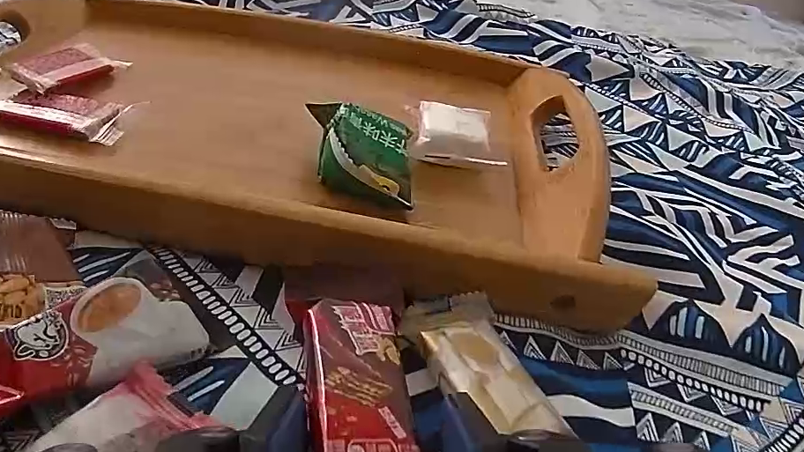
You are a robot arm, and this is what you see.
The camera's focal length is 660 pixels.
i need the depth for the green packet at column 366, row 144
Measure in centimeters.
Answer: The camera is 27.4 cm from the green packet at column 366, row 144.
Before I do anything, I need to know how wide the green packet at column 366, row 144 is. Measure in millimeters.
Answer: Best guess: 38 mm.
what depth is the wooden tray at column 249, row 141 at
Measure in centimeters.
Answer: I'd estimate 30.5 cm.
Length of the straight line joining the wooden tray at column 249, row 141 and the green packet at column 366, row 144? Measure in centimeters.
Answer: roughly 6.4 cm
